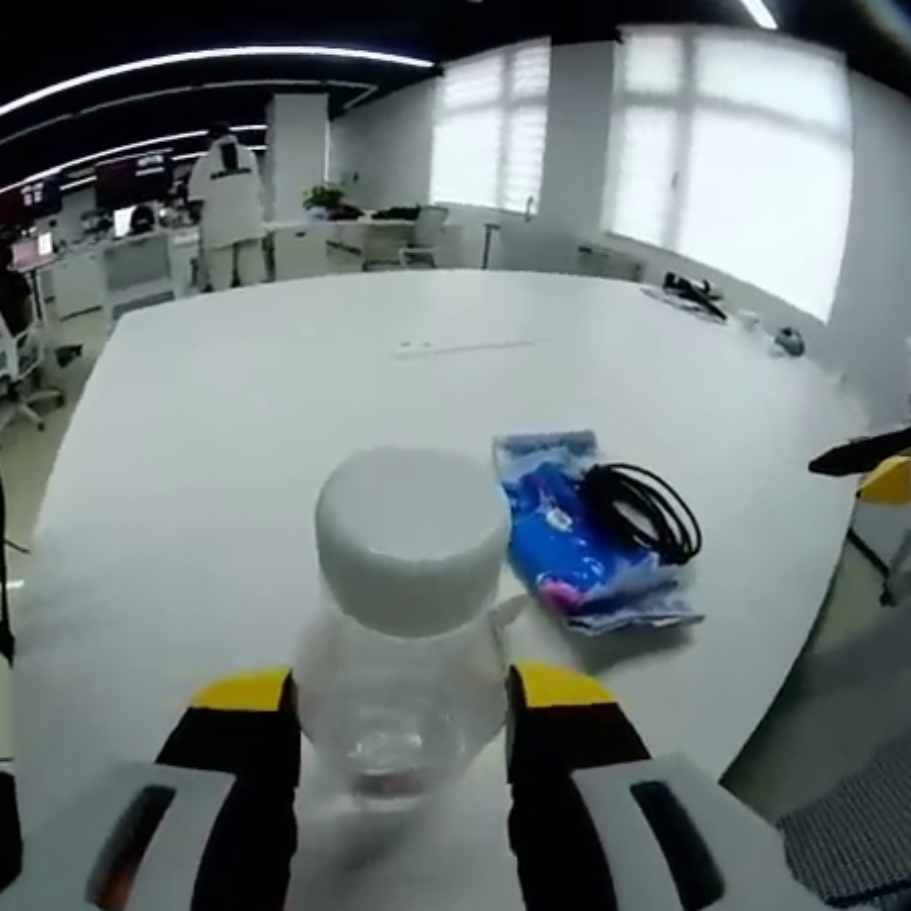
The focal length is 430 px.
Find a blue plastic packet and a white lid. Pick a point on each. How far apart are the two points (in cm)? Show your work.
Blue plastic packet: pixel (604, 584), depth ≈ 23.5 cm
White lid: pixel (413, 520), depth ≈ 6.5 cm
Difference across the image ≈ 13.4 cm
Depth difference = 23.5 − 6.5 = 17.0 cm
Straight-line distance = √(difference across the image² + depth difference²) = √(13.4² + 17.0²) = 21.6 cm
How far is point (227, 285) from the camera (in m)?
2.44
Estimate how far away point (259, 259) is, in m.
2.47
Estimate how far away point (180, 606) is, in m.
0.24
